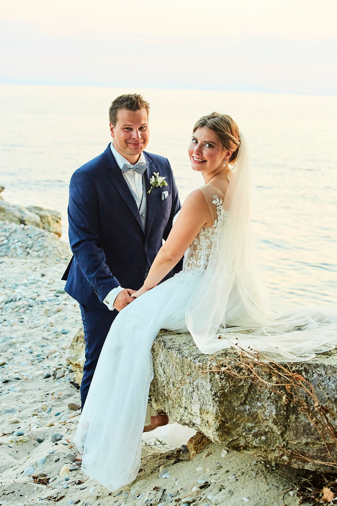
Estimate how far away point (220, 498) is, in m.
2.584
